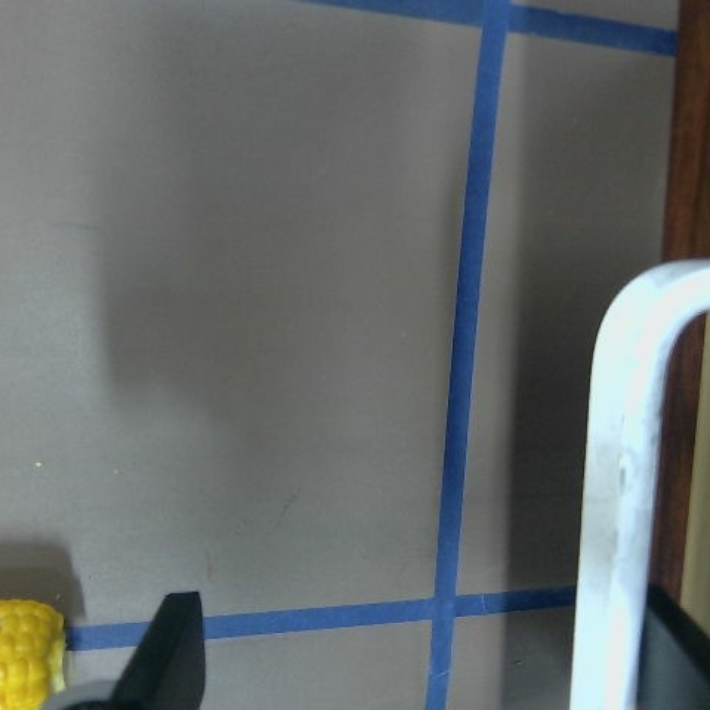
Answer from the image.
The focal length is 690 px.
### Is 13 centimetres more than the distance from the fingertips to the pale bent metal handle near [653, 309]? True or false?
true

